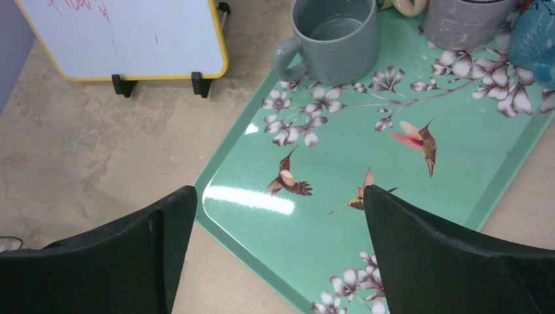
**If someone looks at this photo as it is, which side, left or right, should they search for the blue mug?**
right

**Relative to the blue mug, is steering to the right a move away from or toward it?**
toward

